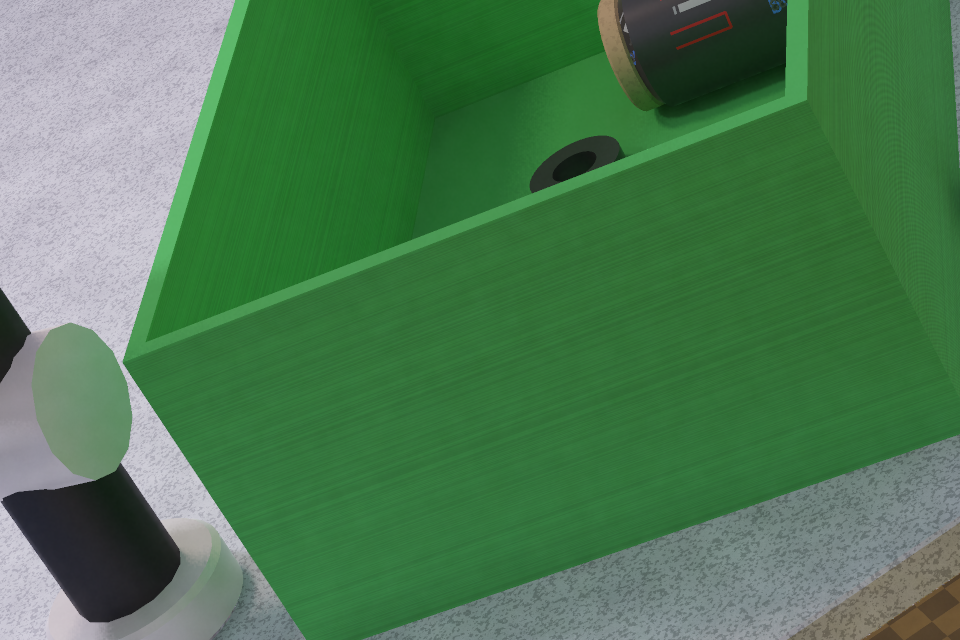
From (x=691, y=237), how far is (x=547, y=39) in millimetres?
637

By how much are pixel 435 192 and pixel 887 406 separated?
0.588m

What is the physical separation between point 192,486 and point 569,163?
0.326 meters

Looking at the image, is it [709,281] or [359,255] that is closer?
[709,281]

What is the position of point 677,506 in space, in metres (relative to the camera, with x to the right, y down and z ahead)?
(0.107, 0.101, 1.803)

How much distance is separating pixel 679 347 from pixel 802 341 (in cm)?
6.5

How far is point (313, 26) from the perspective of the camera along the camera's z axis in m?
2.199

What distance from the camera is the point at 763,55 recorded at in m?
2.146

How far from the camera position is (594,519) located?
181.3 centimetres

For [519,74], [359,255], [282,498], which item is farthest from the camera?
[519,74]

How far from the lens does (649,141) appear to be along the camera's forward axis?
2183mm

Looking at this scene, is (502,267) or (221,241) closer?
(502,267)

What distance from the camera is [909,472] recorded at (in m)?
1.754

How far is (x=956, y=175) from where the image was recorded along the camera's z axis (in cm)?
195.9

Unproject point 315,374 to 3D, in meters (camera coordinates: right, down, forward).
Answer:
(-0.088, 0.029, 1.775)

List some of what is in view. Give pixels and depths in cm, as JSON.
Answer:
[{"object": "jar", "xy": [689, 45], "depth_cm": 214.4}]

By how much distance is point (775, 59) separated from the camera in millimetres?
2152

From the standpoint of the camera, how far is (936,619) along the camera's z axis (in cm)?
273.4
